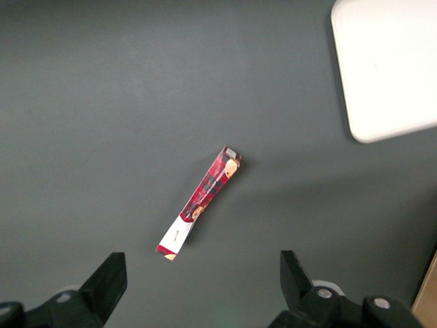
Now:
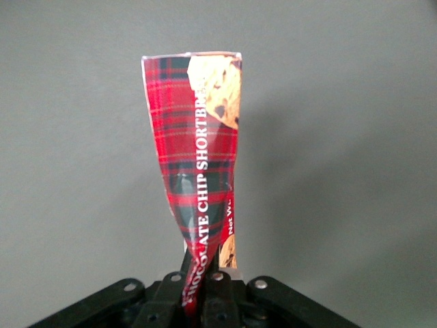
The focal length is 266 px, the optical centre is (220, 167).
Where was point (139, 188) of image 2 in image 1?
[146, 167]
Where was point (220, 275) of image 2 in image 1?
on the gripper
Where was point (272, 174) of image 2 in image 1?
[225, 186]
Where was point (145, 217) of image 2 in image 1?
[144, 185]
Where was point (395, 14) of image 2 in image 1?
[319, 123]
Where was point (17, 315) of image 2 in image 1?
[45, 217]
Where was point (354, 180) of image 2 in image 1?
[270, 205]
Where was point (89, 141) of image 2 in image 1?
[126, 130]
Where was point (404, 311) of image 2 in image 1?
[275, 289]
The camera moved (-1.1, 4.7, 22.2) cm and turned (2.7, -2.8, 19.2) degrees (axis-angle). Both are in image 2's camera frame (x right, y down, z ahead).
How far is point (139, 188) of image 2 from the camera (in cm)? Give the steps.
In image 1: (146, 167)
Lens distortion: small
With the camera's turn undone = (146, 167) rotated by (-2.7, 2.8, -19.2) degrees = (166, 201)
Disparity in x = 166 − 139 = 27 px
Pixels from centre = 166 − 220 = -54 px
Depth = (focal length × move right − pixels from centre × move ahead) ÷ disparity = (266 × (-1.1) − (-54) × 22.2) ÷ 27 = (-292.6 − (-1198.8)) ÷ 27 = 906.2 ÷ 27 = 33.6 cm
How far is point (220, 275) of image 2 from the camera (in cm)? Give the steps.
In image 1: it moves with the camera, so can't triangulate
Depth ≈ 11.6 cm
